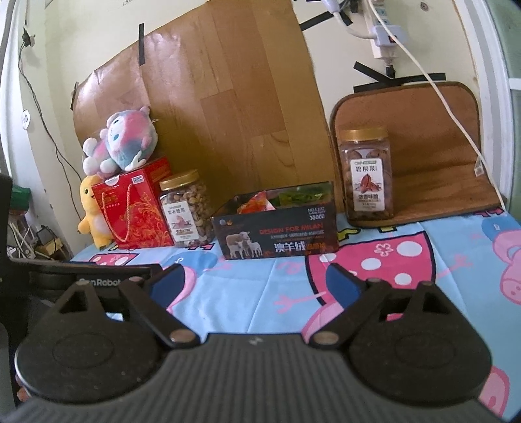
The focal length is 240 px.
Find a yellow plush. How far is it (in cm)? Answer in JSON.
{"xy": [93, 224], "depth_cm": 59.5}
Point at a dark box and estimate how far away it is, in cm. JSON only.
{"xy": [304, 229], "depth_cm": 35.8}
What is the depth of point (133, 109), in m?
0.56
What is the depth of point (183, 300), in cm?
33.5
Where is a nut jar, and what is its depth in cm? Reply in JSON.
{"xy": [185, 204], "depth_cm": 47.4}
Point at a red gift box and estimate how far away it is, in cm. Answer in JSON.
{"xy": [127, 197], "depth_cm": 49.1}
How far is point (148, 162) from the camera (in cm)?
49.1
